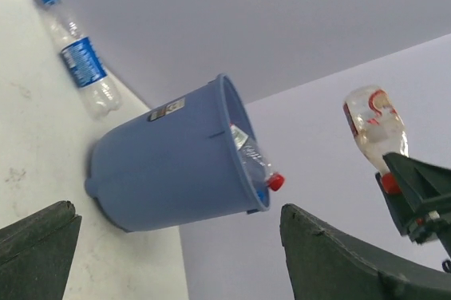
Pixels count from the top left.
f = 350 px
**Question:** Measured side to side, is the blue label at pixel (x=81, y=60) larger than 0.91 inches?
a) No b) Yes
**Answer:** b

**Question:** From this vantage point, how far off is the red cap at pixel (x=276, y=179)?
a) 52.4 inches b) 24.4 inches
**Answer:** b

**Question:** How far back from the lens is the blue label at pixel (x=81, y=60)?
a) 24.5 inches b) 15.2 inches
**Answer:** a

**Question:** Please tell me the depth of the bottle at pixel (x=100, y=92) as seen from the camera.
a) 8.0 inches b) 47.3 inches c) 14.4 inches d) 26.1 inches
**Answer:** d

